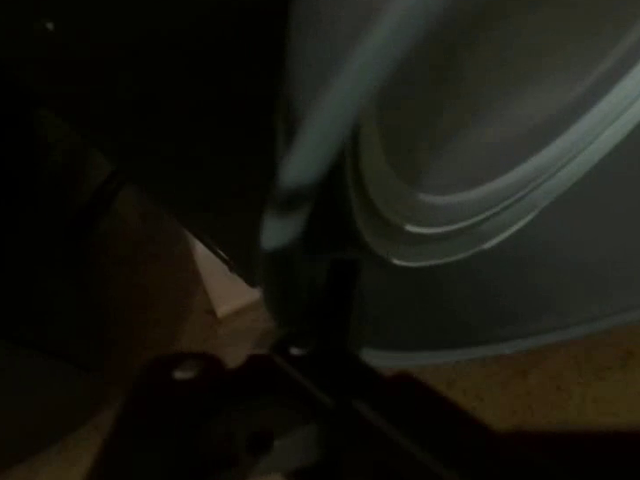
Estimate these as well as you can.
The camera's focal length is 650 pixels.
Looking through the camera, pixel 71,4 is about 18.8 cm away.
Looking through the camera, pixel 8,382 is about 35.3 cm away.
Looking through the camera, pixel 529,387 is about 43.7 cm away.
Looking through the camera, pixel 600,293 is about 24.7 cm away.
